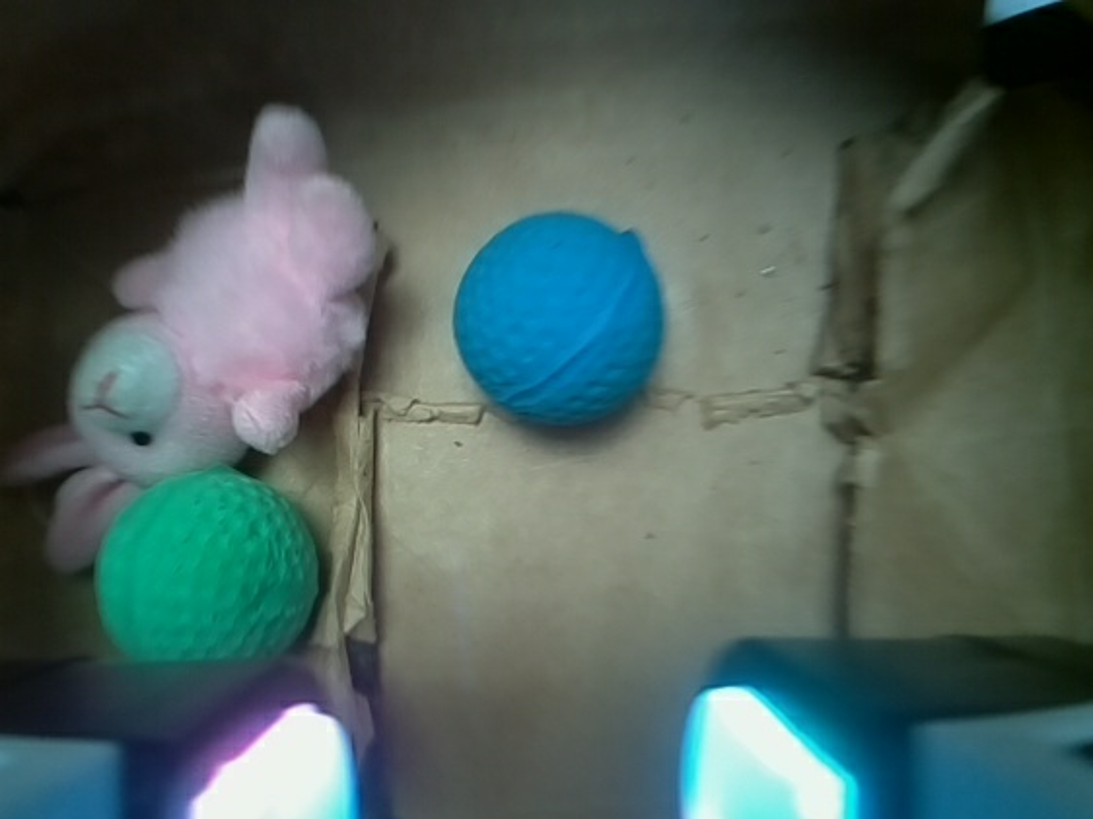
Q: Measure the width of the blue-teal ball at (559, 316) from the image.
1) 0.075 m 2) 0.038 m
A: 2
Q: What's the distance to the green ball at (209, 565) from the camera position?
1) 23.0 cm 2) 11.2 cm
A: 2
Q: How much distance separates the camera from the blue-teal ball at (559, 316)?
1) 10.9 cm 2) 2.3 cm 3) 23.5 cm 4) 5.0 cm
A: 1
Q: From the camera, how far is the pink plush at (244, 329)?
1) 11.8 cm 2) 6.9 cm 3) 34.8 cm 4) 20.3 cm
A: 1
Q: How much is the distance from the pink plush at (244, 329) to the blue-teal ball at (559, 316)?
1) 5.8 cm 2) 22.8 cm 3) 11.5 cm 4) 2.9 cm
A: 1
